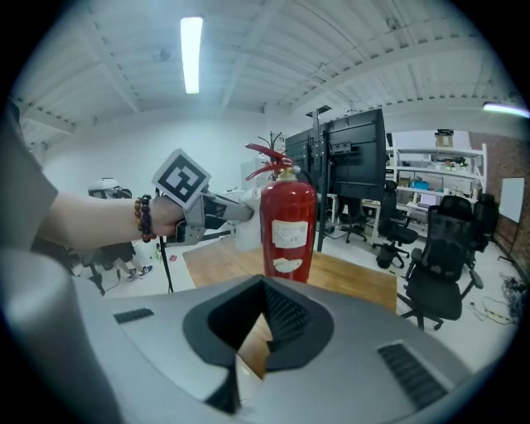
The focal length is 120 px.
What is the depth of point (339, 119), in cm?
87.0
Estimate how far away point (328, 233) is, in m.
1.141
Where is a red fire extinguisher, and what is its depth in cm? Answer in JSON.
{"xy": [287, 199], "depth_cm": 22.9}
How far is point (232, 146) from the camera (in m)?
2.329
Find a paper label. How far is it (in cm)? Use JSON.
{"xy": [287, 234], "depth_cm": 24.4}
